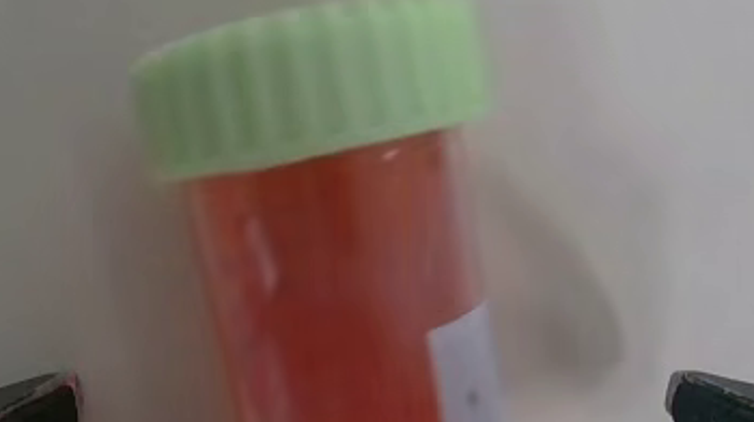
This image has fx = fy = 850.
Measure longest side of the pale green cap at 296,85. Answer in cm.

roughly 3.5 cm

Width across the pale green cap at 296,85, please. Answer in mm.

roughly 13 mm

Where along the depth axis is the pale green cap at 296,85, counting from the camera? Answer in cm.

roughly 7.5 cm

